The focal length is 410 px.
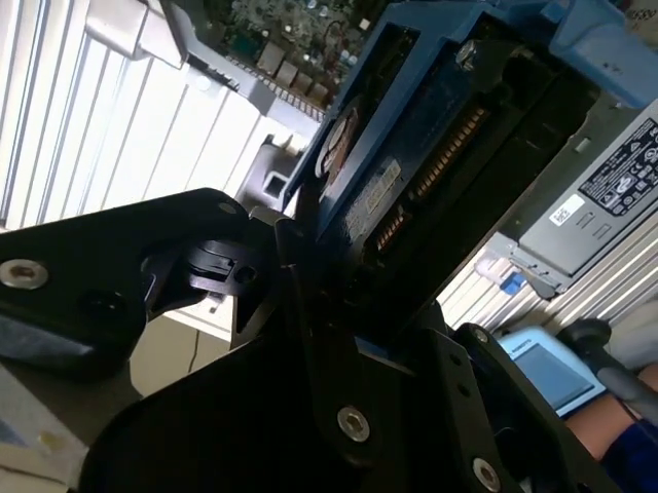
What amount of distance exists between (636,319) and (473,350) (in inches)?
36.46

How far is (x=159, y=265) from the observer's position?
0.092 m

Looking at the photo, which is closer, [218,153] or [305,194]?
[305,194]

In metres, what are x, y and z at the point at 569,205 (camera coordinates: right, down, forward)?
(0.189, -0.030, 0.316)

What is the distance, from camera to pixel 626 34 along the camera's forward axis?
7.4 cm

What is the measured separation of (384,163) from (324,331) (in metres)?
0.053

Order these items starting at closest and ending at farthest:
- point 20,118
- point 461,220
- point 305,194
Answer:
point 461,220, point 305,194, point 20,118

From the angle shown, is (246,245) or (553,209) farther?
(553,209)

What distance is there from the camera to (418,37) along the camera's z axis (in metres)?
0.121

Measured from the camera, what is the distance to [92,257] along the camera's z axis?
76mm

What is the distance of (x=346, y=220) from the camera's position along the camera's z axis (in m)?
0.122

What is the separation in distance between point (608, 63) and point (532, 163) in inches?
0.88

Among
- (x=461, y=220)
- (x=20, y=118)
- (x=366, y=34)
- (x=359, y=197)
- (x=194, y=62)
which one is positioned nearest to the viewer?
(x=461, y=220)

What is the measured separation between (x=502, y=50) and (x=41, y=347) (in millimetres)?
102

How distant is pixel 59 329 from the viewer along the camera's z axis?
6.1 centimetres

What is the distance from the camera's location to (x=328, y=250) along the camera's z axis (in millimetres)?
123

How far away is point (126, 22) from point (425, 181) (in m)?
0.242

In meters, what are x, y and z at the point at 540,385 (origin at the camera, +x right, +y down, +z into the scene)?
(0.334, 0.222, 0.634)

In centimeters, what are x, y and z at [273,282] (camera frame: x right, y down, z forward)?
(-1.3, 1.0, 10.2)

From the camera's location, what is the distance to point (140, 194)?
49.1 centimetres

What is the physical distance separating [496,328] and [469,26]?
0.571m

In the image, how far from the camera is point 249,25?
381 millimetres

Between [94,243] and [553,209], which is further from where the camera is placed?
[553,209]
